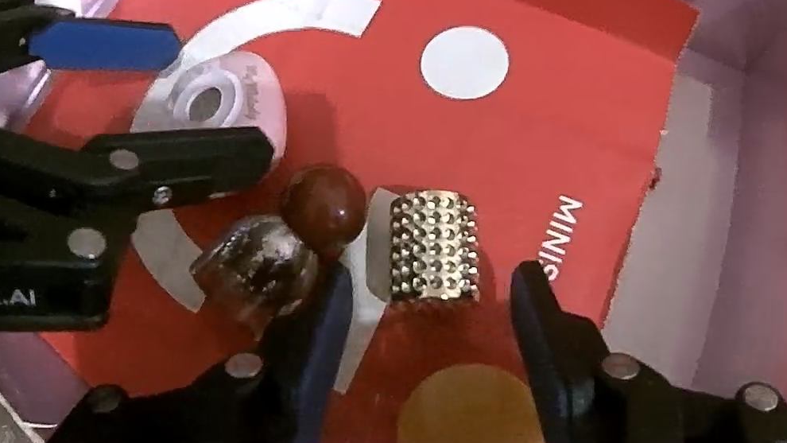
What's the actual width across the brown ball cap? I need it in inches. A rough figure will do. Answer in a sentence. For the brown ball cap, the width is 1 inch.
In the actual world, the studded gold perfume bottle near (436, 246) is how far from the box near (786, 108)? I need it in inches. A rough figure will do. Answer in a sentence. The distance separating the studded gold perfume bottle and the box is roughly 5 inches.
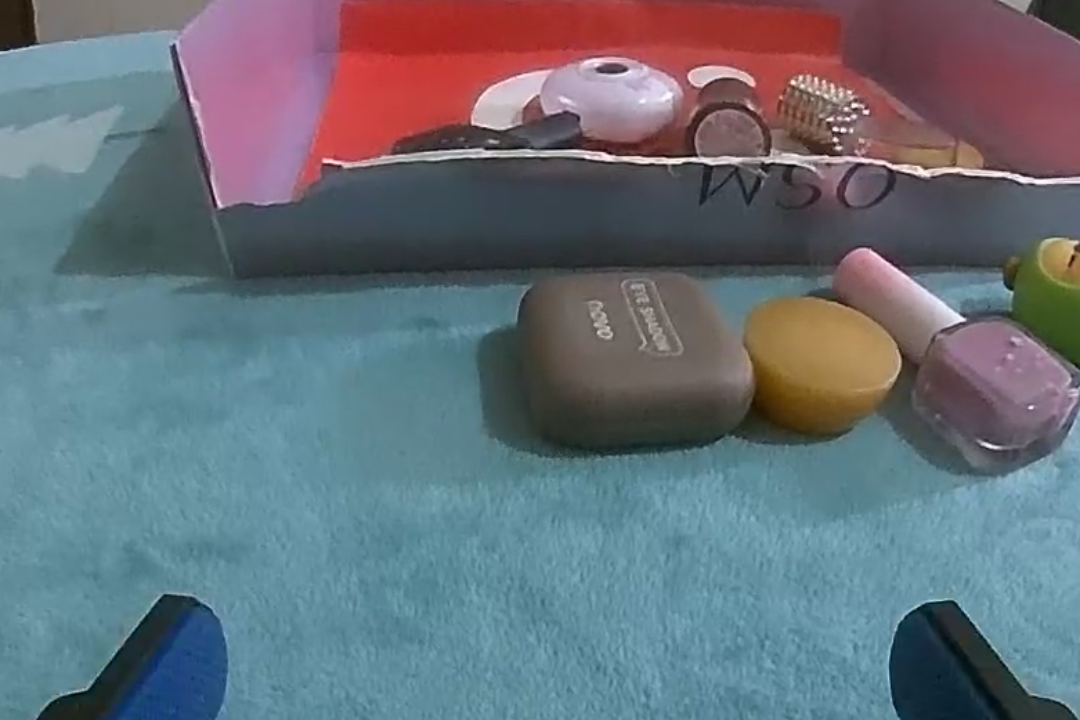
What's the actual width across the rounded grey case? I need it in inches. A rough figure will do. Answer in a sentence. For the rounded grey case, the width is 2 inches.
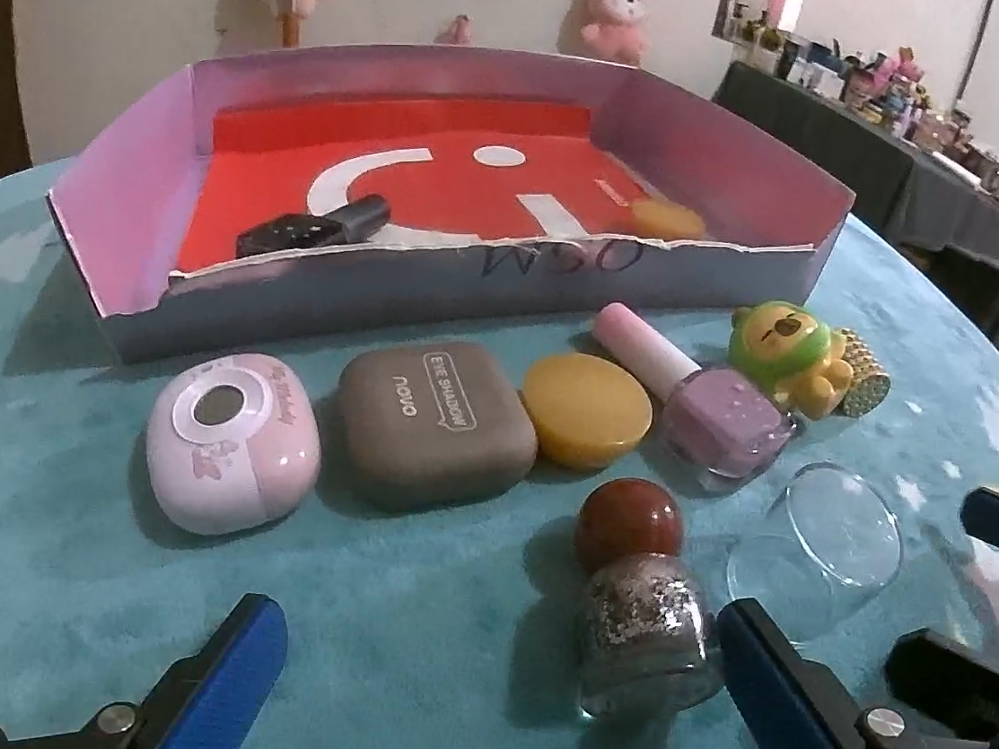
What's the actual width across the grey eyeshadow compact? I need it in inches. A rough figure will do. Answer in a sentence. For the grey eyeshadow compact, the width is 2 inches.
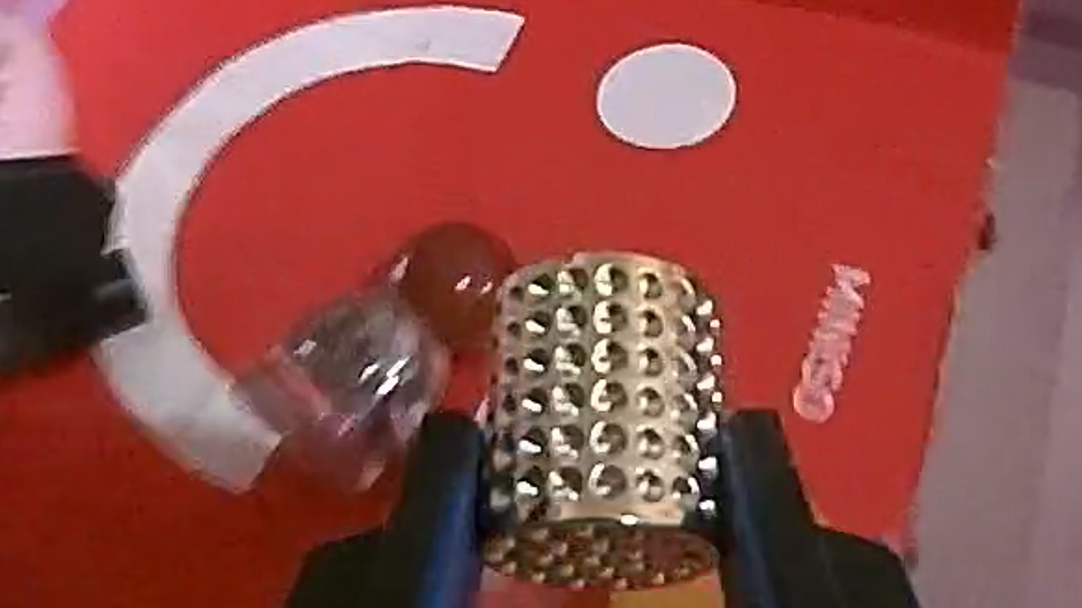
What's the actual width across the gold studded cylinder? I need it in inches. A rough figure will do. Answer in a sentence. For the gold studded cylinder, the width is 1 inch.
